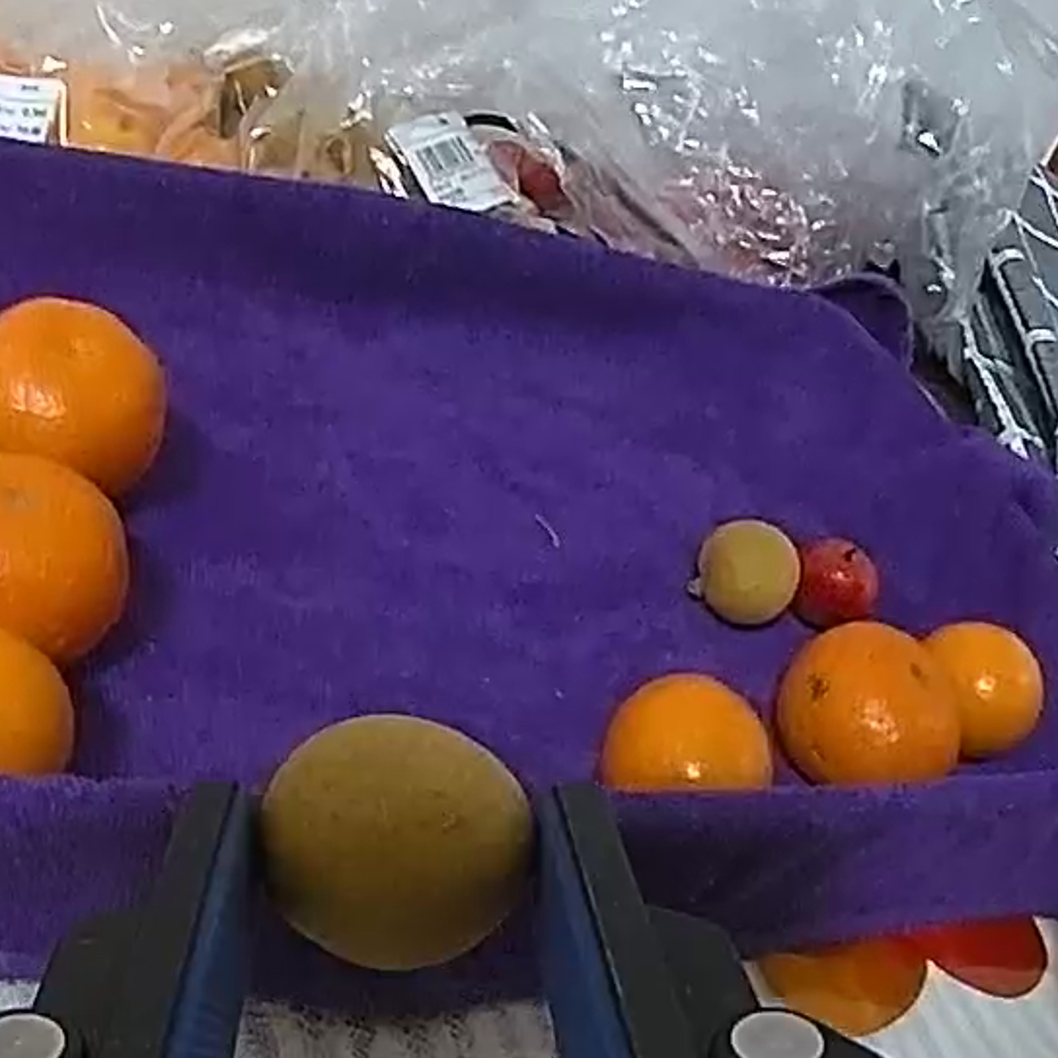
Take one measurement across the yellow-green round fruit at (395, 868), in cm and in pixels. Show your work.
Actual size ≈ 2.6 cm
Edge pixels: (395, 716), (395, 969)
Apparent size = 969 − 716 = 253 px
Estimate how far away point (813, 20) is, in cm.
38.1
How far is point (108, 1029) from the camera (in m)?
0.079
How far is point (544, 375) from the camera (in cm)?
34.5
